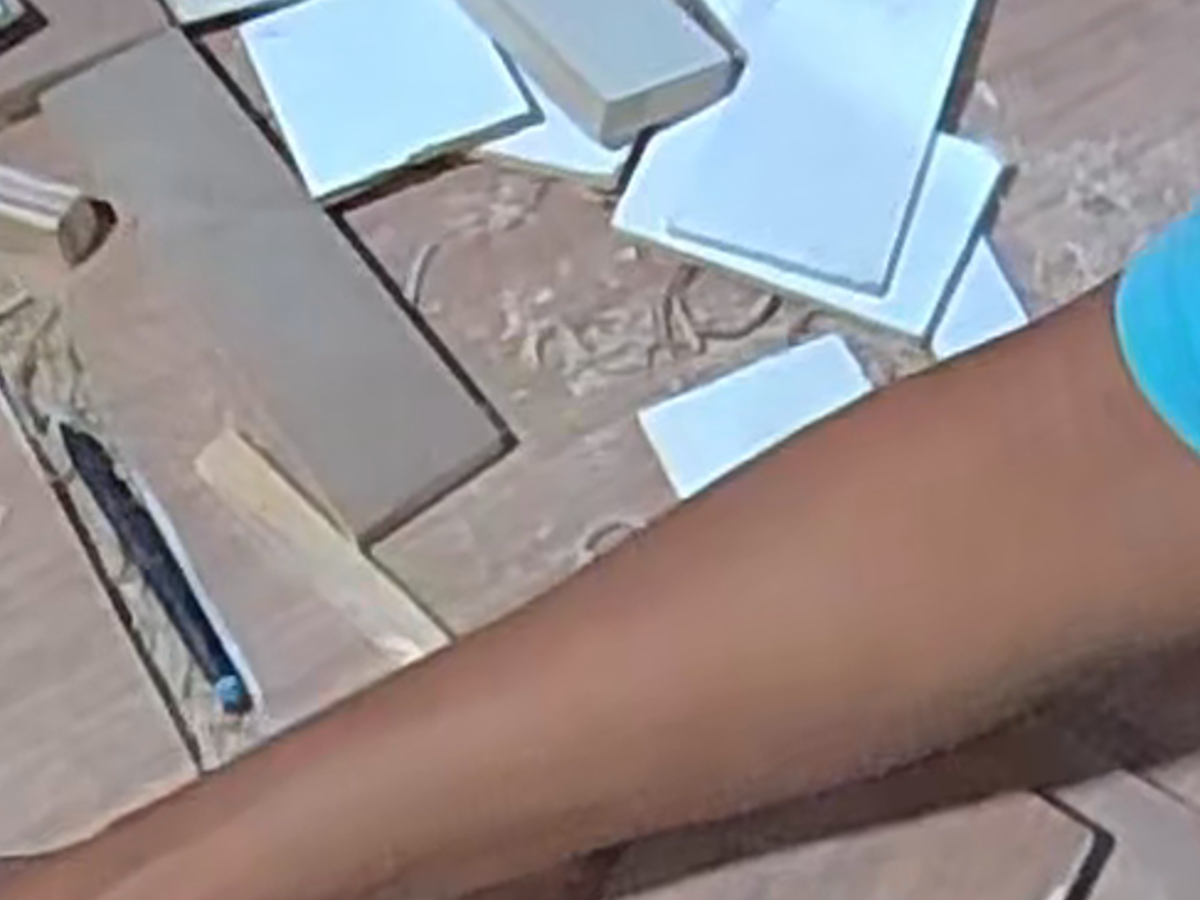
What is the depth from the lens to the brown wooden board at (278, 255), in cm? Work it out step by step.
Edges: (86, 69), (437, 500)
Physical span parallel to the image plane ≈ 16.9 cm
Apparent span = √((437 - 86)² + (500 - 69)²) = 556 px
Focal length ≈ 1900 px
Distance from the camera = focal length · physical span / apparent span = 1900 · 16.9 / 556 = 57.8 cm
